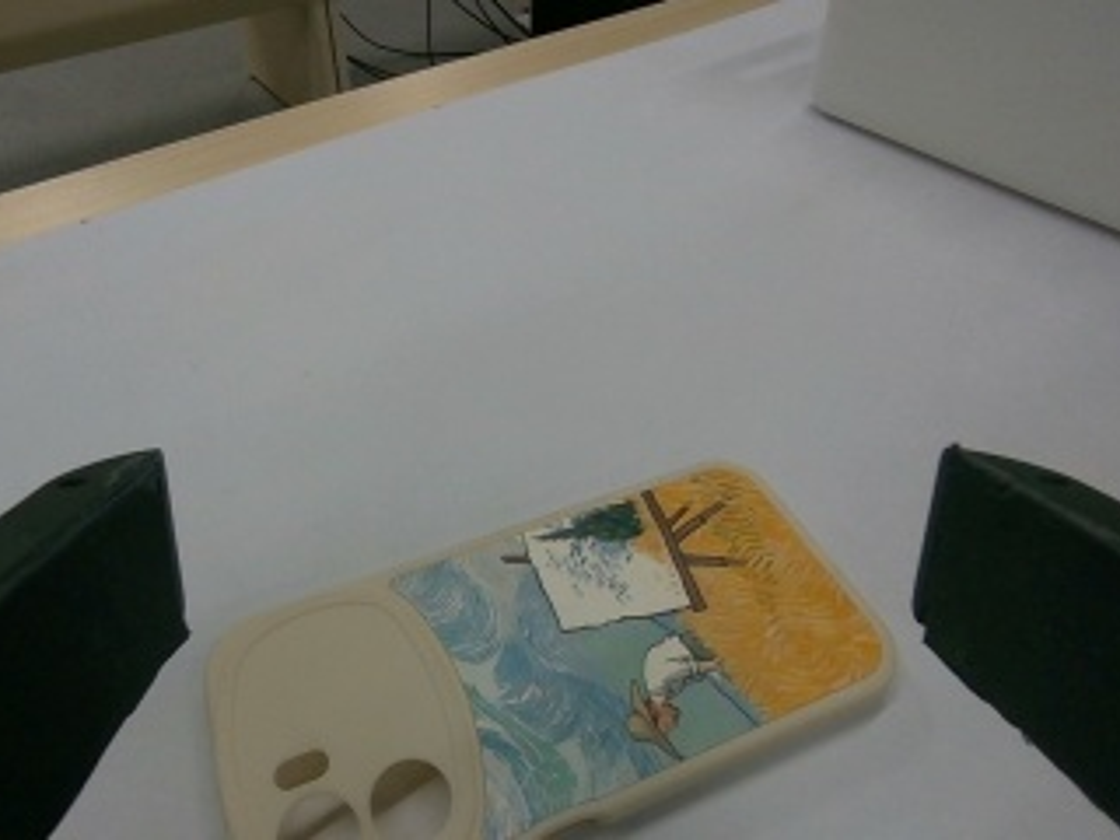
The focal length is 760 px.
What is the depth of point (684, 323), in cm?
30.3
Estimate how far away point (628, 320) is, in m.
0.305
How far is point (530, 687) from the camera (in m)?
0.191
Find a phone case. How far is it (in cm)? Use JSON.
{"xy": [540, 673], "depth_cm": 19.3}
